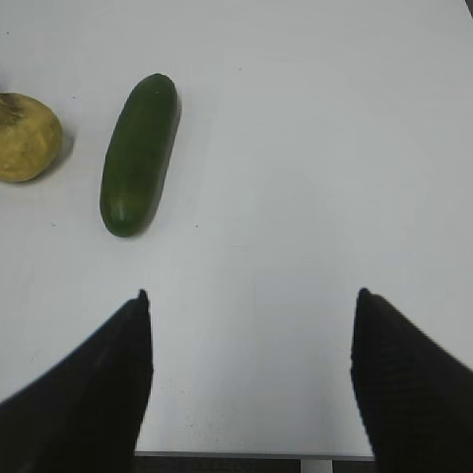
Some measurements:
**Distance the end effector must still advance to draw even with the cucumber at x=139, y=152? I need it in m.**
around 0.29 metres

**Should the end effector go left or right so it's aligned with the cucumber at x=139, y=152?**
left

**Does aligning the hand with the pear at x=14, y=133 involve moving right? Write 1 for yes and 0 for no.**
0

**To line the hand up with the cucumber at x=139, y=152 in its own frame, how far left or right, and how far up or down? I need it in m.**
left by 0.09 metres and down by 0.04 metres

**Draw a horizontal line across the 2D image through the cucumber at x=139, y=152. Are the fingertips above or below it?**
below

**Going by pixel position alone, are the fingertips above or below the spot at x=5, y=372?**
above

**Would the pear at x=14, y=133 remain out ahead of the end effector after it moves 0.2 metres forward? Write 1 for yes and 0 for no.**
1

